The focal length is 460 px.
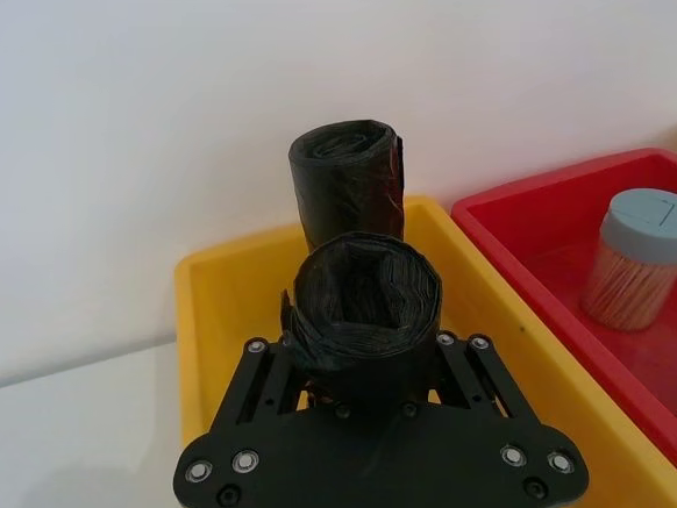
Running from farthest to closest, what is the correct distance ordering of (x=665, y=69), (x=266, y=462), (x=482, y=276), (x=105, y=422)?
(x=665, y=69) > (x=105, y=422) > (x=482, y=276) > (x=266, y=462)

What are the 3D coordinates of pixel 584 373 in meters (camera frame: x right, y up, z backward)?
(0.111, -0.054, -0.201)

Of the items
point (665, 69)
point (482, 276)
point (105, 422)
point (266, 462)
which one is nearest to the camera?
point (266, 462)

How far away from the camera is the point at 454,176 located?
315mm

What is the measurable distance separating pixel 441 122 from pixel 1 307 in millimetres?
290

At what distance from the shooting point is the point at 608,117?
336 mm

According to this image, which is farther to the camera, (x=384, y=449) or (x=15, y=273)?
(x=15, y=273)

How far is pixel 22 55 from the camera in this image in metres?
0.203

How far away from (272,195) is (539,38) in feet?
0.631

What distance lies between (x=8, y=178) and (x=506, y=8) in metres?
0.284

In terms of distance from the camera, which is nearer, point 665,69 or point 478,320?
point 478,320

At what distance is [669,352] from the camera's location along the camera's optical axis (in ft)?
0.943

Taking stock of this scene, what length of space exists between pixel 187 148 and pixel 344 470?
0.648 feet

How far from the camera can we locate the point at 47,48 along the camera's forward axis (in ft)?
0.669

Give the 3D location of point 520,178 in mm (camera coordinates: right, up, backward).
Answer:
(136, 56, -338)

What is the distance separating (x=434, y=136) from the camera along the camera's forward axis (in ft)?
0.965

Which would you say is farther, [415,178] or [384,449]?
[415,178]

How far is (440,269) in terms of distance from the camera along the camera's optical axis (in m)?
0.315

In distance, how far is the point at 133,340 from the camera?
319mm

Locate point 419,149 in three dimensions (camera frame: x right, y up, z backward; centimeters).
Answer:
(5.2, 6.7, -29.6)

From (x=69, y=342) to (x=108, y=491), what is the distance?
3.95 inches

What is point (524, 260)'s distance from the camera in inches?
14.25
